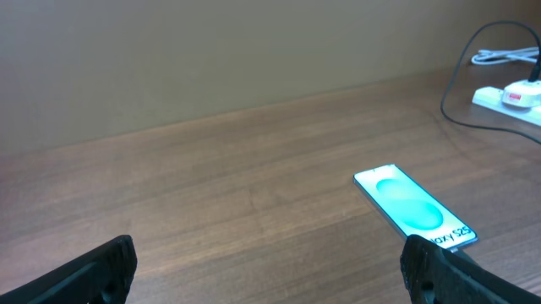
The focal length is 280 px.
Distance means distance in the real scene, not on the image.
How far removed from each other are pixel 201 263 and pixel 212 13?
449 mm

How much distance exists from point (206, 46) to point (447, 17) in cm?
59.9

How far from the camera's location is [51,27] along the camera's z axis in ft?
1.504

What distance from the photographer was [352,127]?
20.63 inches

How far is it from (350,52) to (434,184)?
15.58 inches

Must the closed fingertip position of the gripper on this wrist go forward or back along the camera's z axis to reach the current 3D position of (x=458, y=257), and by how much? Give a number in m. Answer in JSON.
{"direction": "back", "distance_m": 0.022}

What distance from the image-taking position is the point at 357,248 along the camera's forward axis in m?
0.297

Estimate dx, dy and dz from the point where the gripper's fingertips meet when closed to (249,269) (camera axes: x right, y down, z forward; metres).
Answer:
(-0.021, 0.089, 0.192)

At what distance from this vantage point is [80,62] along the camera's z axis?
49.7 cm

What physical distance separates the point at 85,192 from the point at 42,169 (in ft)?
0.478

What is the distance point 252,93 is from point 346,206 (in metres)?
0.370

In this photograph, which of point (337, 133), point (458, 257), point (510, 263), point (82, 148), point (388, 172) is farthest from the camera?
point (82, 148)

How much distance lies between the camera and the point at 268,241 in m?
0.316

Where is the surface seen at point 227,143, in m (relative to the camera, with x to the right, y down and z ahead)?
(-0.081, -0.018, 0.511)

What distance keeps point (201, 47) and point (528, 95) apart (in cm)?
59.7

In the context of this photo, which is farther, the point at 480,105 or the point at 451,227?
the point at 480,105

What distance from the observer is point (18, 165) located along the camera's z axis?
0.510m

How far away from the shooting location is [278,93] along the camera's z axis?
0.645 metres

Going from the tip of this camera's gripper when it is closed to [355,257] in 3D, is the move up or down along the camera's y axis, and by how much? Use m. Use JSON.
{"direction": "down", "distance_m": 0.077}

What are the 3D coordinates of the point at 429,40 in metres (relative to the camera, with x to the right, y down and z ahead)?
(0.408, -0.288, 0.697)

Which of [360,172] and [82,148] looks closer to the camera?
[360,172]

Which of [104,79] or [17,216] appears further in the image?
[104,79]

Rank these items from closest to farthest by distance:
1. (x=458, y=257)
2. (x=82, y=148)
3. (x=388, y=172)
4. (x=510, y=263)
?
(x=458, y=257)
(x=510, y=263)
(x=388, y=172)
(x=82, y=148)

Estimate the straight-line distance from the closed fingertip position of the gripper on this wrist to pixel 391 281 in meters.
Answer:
0.224

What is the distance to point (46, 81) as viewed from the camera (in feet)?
1.625

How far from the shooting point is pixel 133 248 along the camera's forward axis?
0.312ft

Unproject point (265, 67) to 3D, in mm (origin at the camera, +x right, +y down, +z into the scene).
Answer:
(-14, -187, 605)
